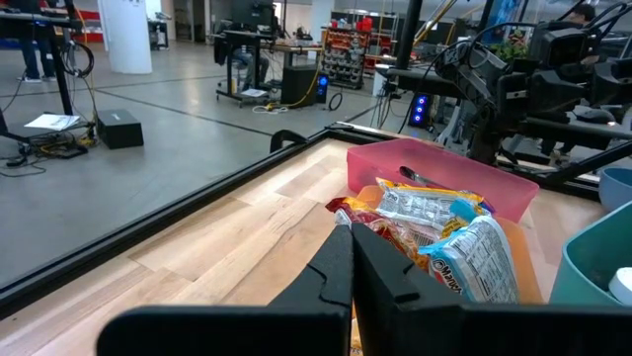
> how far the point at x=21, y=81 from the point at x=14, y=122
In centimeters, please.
It comes to 132.4 centimeters.
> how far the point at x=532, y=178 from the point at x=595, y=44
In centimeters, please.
It comes to 27.7 centimeters.
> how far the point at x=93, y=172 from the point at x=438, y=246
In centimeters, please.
It comes to 259.4 centimeters.
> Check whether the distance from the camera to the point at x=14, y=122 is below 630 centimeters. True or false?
True.
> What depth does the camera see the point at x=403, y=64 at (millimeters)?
The camera is 1201 millimeters from the point at x=403, y=64.
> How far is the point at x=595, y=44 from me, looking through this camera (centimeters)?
Approximately 45.1 centimeters.
